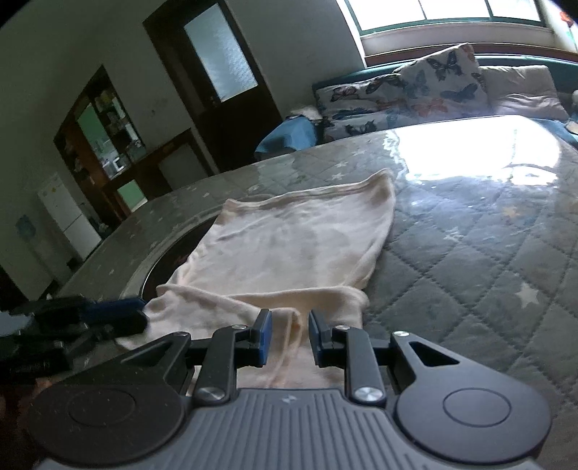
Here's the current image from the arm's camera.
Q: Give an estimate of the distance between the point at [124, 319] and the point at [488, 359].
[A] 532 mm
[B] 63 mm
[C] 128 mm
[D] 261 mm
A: [D]
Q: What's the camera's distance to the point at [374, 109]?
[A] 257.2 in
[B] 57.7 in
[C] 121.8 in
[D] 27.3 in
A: [B]
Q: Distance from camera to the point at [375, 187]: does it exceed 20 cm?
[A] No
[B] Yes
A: [B]
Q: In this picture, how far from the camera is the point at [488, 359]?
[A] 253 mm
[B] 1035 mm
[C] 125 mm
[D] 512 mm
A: [C]
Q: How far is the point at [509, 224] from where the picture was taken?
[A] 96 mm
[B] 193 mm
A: [B]
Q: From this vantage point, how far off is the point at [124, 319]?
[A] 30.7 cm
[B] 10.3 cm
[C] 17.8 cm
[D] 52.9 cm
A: [C]
